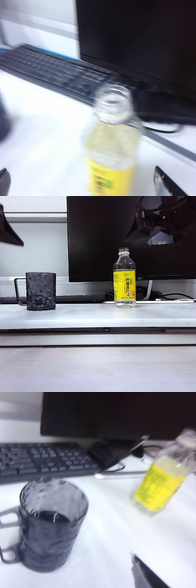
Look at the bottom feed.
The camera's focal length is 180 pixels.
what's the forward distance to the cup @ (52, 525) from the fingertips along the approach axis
7.4 centimetres
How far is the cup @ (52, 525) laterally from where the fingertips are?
left: 1.7 centimetres
